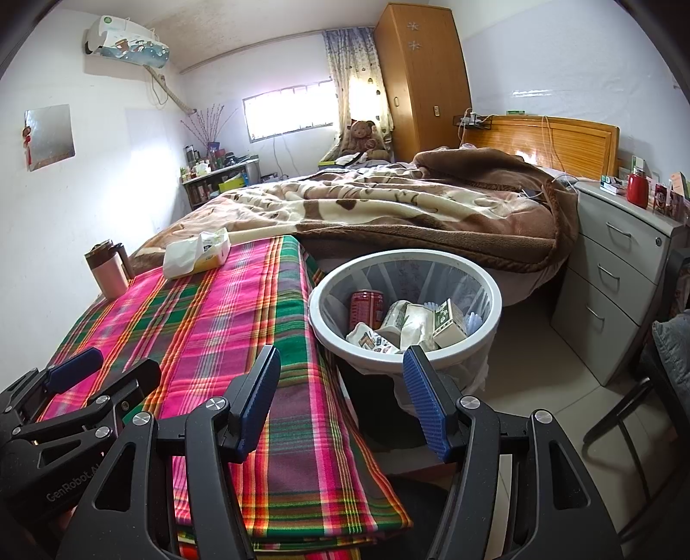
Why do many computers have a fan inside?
The fan moves air over hot parts such as the processor to keep them from overheating.
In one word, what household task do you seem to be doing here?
Tidying
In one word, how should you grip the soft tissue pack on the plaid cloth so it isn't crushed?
Gently
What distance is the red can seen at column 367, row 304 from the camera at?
37.9cm
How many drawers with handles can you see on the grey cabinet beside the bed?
Three drawers
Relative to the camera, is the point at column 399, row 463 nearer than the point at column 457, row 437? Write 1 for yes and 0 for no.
0
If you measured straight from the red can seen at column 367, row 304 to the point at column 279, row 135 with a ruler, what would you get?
271.7cm
